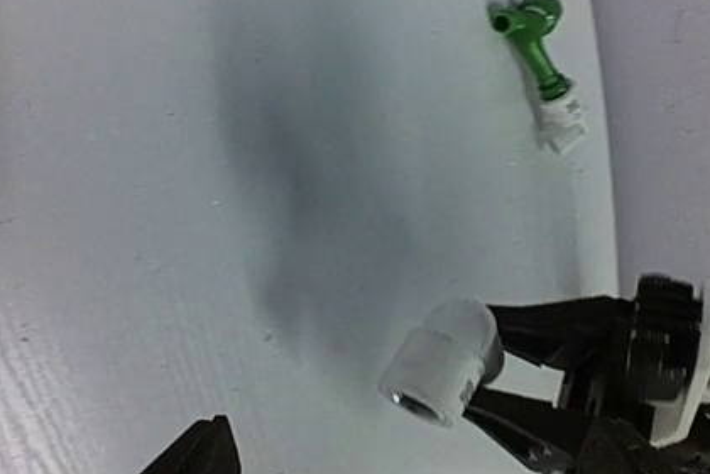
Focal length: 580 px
Input: The green tap stays put while the white elbow fitting is moved to it. Is that move closer to the camera or farther from the camera?
Output: farther
Input: Quick question: if the gripper goes left, does it move toward the white elbow fitting?
Output: No
Input: In this image, should the gripper shift left or right to widen the gap between itself and the green tap?
Output: left
Input: Image-space vertical direction needed to move the white elbow fitting onto the green tap: up or down?
Output: up
